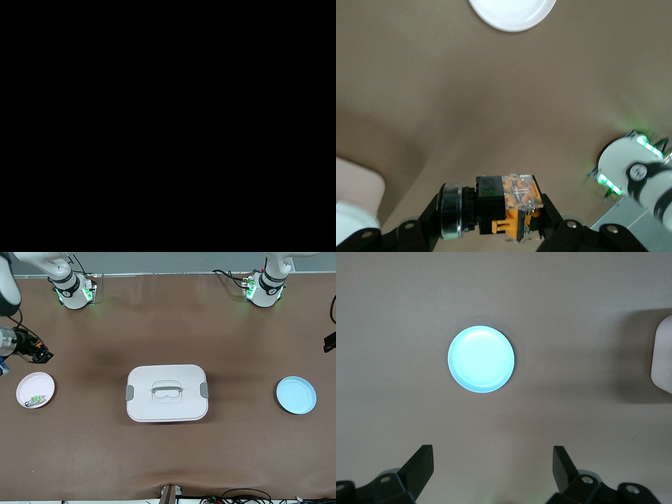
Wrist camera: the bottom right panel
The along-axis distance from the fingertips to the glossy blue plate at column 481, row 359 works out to 417 millimetres.
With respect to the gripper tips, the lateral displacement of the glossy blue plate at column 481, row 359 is 58 millimetres to the left.
